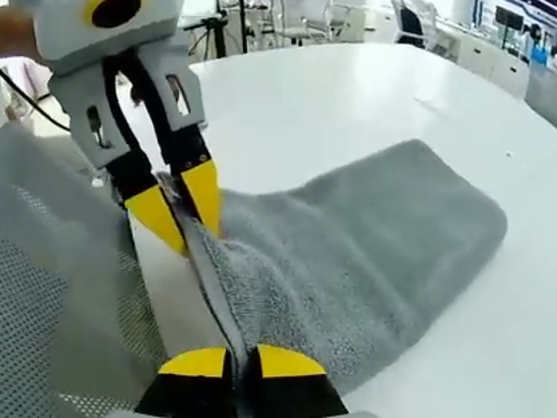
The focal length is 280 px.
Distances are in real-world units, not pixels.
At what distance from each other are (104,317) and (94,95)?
159 millimetres

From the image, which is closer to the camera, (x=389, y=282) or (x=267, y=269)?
(x=267, y=269)

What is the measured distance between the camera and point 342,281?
215 millimetres

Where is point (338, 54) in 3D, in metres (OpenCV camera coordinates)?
(0.191, -0.452, 0.734)

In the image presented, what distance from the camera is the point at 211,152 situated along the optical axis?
352 millimetres

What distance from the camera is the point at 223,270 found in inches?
5.68

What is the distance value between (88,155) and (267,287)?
4.76 inches

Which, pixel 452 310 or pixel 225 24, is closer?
pixel 452 310

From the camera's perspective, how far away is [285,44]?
9.960 feet

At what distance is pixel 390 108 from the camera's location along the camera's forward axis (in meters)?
0.459

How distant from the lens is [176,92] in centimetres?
14.8

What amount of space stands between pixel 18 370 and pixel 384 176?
1.175 ft

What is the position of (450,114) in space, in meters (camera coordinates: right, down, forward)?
(0.353, -0.190, 0.472)

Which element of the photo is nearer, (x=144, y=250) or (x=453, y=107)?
(x=144, y=250)

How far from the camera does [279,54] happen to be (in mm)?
718

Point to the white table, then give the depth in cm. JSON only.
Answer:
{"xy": [354, 96], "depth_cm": 48.8}

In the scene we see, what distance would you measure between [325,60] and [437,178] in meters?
0.506

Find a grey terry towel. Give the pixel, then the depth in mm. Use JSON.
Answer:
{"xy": [354, 263], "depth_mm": 223}

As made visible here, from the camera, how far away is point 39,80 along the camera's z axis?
280.6 cm
